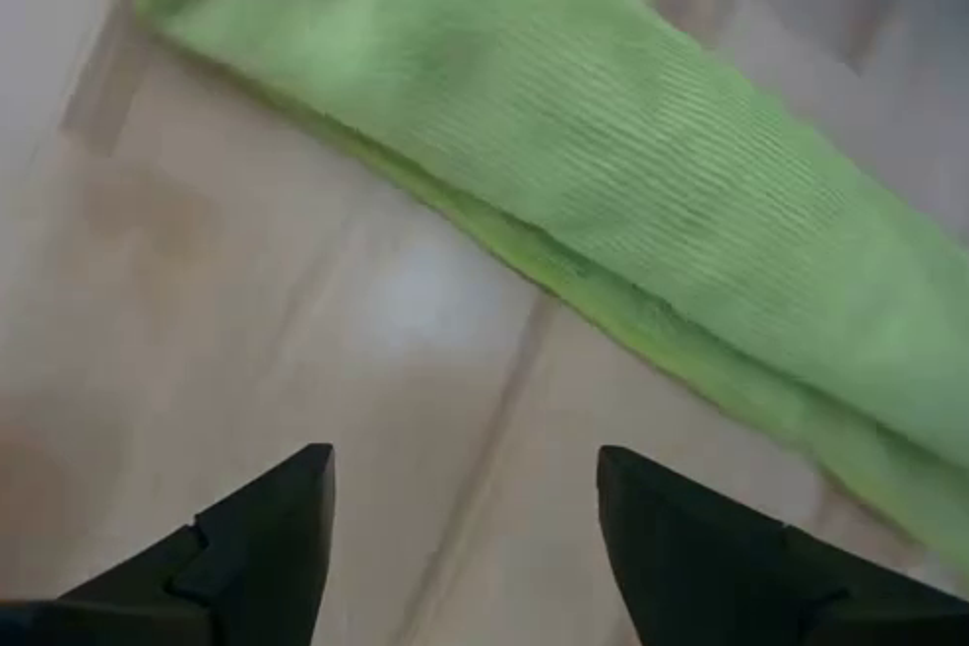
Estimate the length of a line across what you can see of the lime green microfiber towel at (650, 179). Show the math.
Real size ≈ 6.4 cm
Opposite edges: (567, 300), (728, 67)
Size in pixels = √((728 - 567)² + (300 - 67)²) = 283 px
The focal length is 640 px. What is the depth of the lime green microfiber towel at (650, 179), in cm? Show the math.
Distance from the camera = focal length · real size / size in pixels = 640 · 6.4 / 283 = 14.5 cm
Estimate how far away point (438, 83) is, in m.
0.137
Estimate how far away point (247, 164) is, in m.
0.145
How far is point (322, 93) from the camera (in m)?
0.140
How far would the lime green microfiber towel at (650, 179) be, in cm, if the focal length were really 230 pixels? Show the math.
Distance from the camera = focal length · real size / size in pixels = 230 · 6.4 / 283 = 5.2 cm
